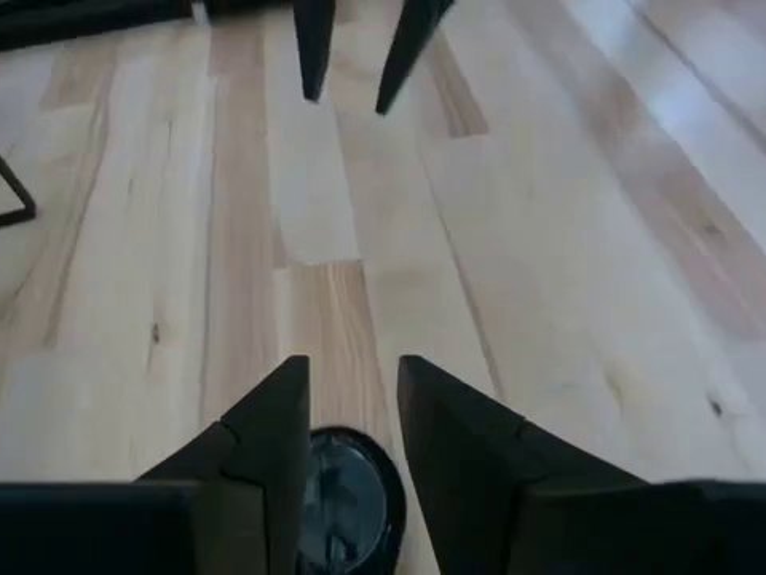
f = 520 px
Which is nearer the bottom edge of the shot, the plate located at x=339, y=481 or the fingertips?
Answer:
The plate located at x=339, y=481.
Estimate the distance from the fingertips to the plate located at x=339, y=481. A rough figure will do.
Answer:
Approximately 9 cm.
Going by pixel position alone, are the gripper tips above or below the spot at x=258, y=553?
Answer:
Above.
